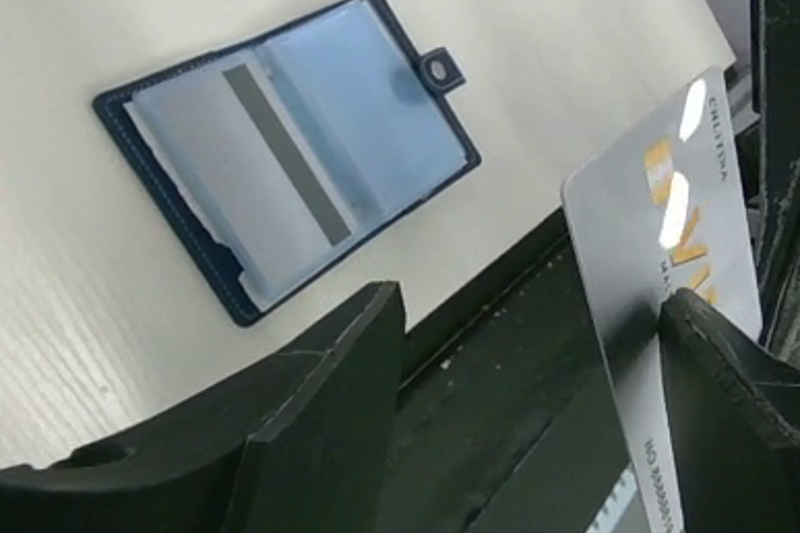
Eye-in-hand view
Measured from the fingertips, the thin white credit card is 3 cm away.
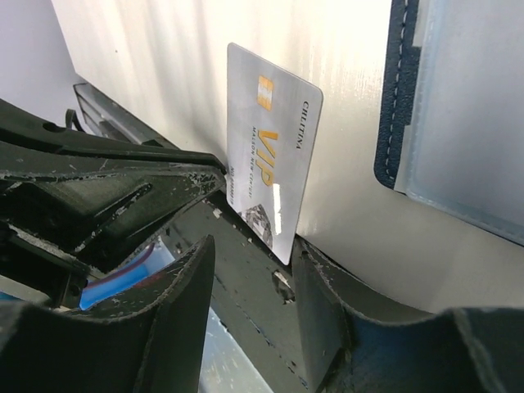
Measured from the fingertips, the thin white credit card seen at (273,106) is 6 cm away.
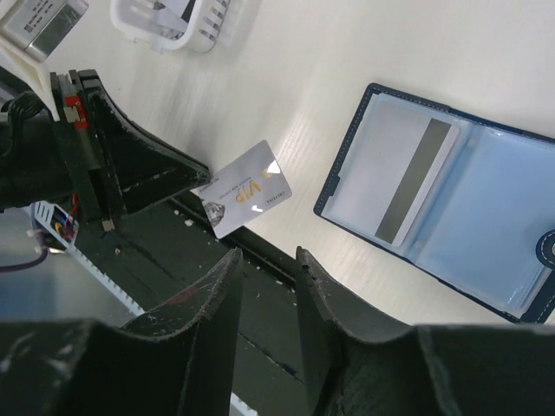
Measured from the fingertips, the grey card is 15 cm away.
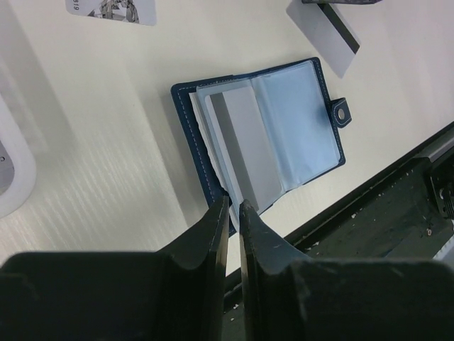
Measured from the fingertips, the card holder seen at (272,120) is 10 cm away.
